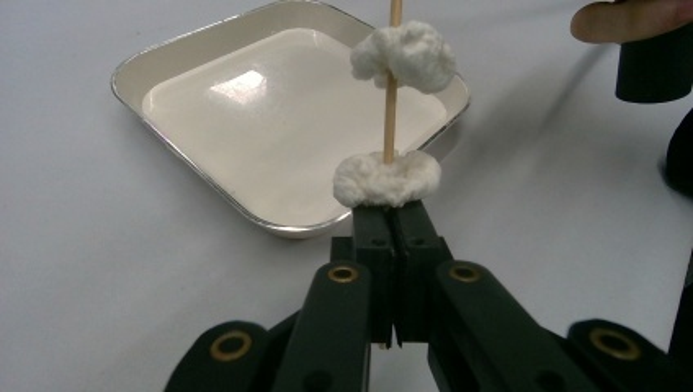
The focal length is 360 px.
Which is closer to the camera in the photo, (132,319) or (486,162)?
(132,319)

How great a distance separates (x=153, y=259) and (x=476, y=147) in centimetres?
17.1

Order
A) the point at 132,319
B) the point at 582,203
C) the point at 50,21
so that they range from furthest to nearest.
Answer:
1. the point at 50,21
2. the point at 582,203
3. the point at 132,319

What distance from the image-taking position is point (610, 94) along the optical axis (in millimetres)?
248

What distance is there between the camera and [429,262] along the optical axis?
7.7 cm

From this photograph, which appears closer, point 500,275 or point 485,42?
point 500,275

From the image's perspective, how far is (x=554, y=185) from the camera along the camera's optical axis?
7.41 inches

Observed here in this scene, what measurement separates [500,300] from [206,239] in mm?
122

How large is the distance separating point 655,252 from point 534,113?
0.335 feet

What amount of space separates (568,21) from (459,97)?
193 mm

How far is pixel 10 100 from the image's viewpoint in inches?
7.34

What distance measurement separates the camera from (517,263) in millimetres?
157

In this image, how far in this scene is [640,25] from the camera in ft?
0.440

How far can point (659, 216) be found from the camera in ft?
0.596

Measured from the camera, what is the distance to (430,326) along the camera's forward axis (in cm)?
7.5

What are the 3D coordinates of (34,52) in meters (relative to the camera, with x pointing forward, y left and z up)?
(0.213, 0.188, 0.087)

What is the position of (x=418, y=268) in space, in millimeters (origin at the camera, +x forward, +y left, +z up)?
(77, -16, -16)
